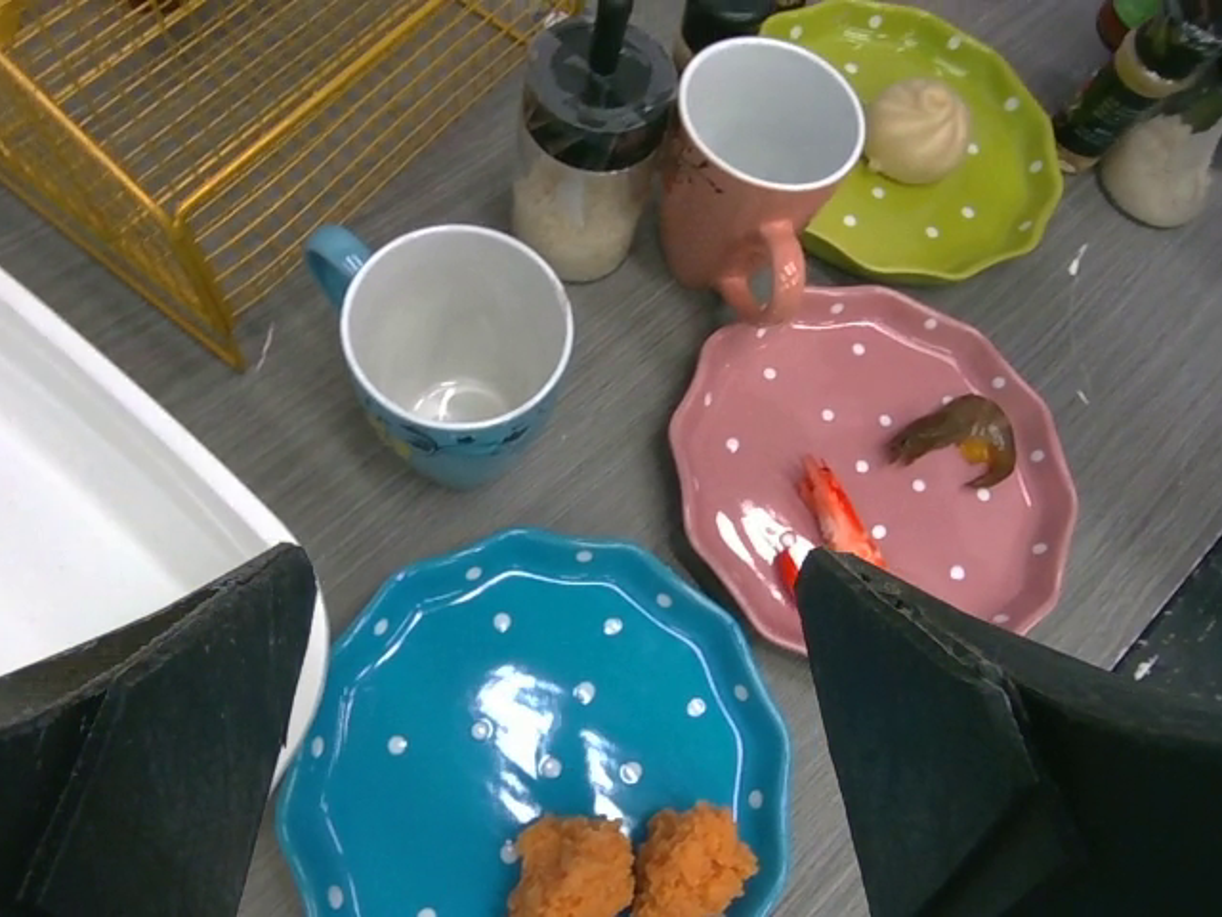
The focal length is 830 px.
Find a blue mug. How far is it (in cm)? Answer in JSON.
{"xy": [451, 304], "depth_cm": 33.0}
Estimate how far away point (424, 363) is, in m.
0.354
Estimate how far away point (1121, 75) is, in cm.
43.6
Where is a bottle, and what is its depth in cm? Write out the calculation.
Position in the image: (1165, 52)
Edges: (1119, 49), (1163, 98)
Size in pixels = sqrt((1163 - 1119)^2 + (98 - 49)^2) = 66 px
Actual size ≈ 3.4 cm
Distance = focal length * actual size / size in pixels = 830 * 3.4 / 66 = 42.8 cm
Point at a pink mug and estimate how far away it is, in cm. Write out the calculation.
Position in the image: (766, 138)
Edges: (699, 288), (799, 48)
Size in pixels = sqrt((799 - 699)^2 + (288 - 48)^2) = 260 px
Actual size ≈ 11.4 cm
Distance = focal length * actual size / size in pixels = 830 * 11.4 / 260 = 36.4 cm
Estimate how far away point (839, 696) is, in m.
0.128
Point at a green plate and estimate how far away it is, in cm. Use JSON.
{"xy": [913, 234], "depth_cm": 45.3}
